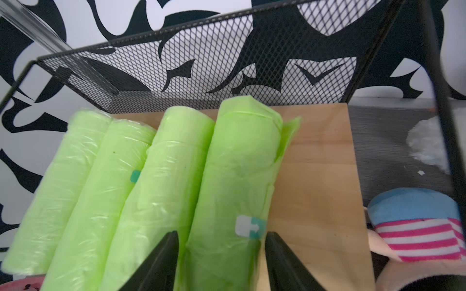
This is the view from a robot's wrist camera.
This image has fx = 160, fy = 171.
From the lens, the lime green roll located at column 157, row 211 is about 9.7 cm away.
For the TCP to aim directly at the lime green roll located at column 157, row 211, the required in-plane correction is 4.0 cm to the left and 1.3 cm up.
